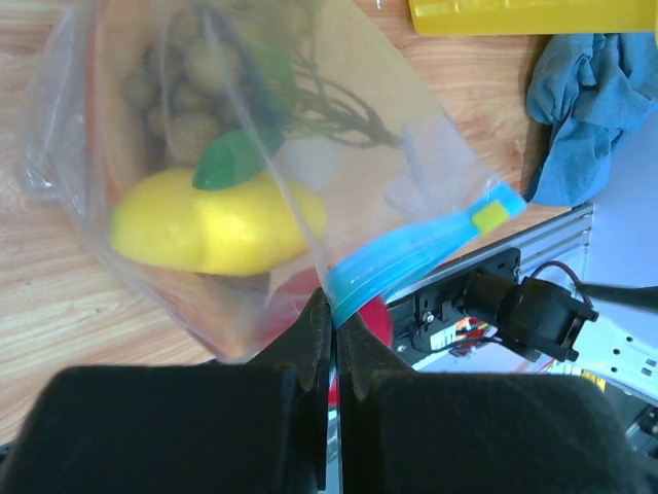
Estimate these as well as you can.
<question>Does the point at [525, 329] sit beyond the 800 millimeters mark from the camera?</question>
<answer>No</answer>
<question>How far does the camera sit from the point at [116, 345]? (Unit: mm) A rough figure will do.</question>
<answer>317</answer>
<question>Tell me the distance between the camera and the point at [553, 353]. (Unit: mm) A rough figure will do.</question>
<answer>414</answer>
